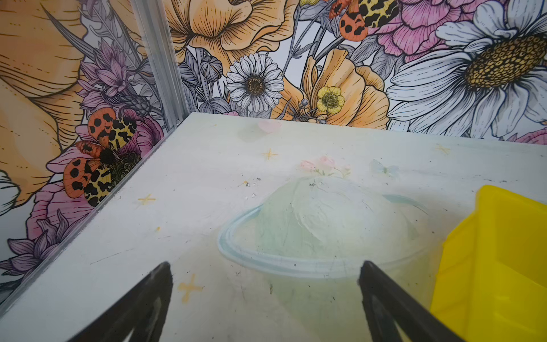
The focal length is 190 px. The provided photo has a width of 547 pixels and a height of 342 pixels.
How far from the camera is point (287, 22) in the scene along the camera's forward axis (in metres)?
0.338

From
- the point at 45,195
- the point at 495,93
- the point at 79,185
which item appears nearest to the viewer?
the point at 45,195

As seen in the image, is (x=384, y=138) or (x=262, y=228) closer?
(x=262, y=228)

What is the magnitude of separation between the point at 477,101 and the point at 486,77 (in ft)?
0.134

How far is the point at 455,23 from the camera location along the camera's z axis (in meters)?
0.303

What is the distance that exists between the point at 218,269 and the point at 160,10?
42.9 centimetres

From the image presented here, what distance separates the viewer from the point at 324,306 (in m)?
0.172

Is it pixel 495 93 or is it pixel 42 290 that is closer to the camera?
pixel 42 290

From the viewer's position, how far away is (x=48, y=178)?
0.767ft

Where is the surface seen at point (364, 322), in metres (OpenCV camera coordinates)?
(0.082, 0.126, 0.164)

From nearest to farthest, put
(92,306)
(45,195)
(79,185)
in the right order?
(92,306), (45,195), (79,185)

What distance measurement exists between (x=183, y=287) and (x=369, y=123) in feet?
1.375

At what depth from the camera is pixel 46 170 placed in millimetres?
231

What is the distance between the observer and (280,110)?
42.7 centimetres

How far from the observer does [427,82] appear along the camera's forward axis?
1.150 feet

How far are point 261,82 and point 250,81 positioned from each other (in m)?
0.025

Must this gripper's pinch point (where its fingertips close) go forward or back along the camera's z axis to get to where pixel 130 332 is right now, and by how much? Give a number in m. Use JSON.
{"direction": "back", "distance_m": 0.028}

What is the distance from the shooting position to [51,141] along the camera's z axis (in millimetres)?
234

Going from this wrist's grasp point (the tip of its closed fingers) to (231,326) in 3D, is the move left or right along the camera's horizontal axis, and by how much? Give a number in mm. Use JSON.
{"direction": "left", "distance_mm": 31}

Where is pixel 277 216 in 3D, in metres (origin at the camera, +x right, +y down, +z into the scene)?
(0.011, 0.059, 0.242)

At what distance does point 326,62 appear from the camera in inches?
14.24

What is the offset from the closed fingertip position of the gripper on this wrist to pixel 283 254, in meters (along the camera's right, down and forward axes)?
(0.015, 0.039, 0.111)

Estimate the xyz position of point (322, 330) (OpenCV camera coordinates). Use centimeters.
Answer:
(4.5, 12.9, 16.0)

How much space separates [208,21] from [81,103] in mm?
243

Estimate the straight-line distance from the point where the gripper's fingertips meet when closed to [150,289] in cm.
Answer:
5.1

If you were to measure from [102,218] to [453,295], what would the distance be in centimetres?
35.7

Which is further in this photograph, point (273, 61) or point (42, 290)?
point (273, 61)
